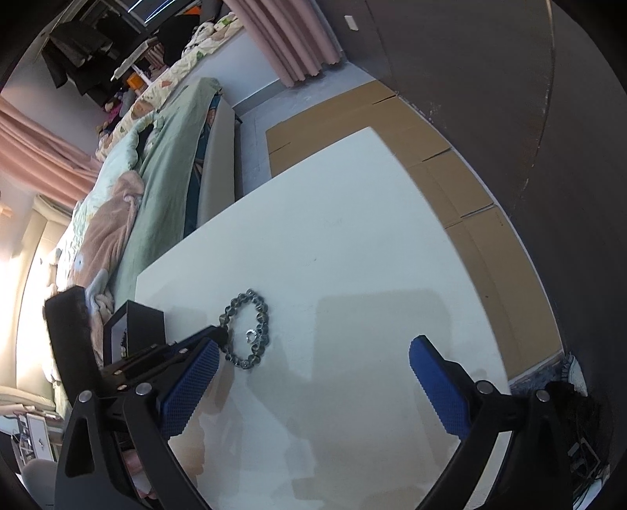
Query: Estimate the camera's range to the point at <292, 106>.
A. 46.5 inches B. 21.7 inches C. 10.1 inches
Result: A.
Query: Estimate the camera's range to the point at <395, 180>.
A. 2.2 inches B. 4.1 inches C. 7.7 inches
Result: C.
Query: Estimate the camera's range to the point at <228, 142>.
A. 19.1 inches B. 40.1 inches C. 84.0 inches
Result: B.
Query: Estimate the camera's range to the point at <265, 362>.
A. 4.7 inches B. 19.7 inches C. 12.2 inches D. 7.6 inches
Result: D.
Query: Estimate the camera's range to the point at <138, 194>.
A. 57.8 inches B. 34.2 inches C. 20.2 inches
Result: C.
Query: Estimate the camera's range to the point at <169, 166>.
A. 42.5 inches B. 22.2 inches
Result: B.
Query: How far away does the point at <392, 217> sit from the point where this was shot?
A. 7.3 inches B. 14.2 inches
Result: A.
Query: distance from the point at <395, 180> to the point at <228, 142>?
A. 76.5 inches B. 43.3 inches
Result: B.
